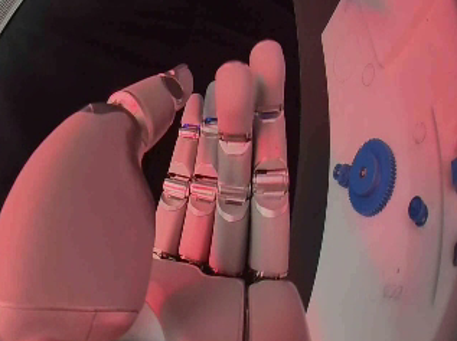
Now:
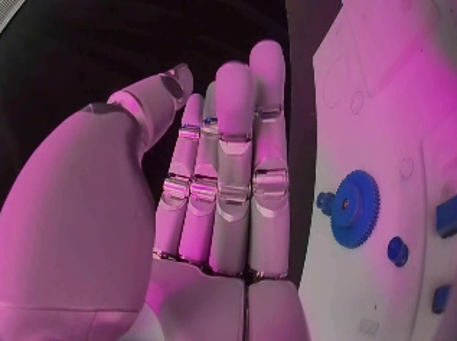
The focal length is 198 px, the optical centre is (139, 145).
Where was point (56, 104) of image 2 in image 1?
[62, 97]
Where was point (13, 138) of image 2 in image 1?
[19, 134]
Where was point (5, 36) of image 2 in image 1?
[7, 33]
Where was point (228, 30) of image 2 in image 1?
[232, 16]
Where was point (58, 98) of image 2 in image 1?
[63, 91]
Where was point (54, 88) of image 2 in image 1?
[59, 81]
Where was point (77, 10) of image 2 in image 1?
[79, 3]
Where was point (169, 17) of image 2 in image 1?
[172, 5]
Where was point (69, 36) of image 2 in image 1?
[73, 29]
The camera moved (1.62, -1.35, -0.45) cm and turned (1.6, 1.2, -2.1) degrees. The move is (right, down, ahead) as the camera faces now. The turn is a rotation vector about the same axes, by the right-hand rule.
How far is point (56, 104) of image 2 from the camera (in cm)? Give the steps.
Match in image 1: (62, 97)
Lens distortion: too large to triangulate
Estimated depth ≈ 81.6 cm
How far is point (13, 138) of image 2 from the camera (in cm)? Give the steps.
Match in image 1: (19, 134)
Lens distortion: too large to triangulate
Estimated depth ≈ 80.8 cm
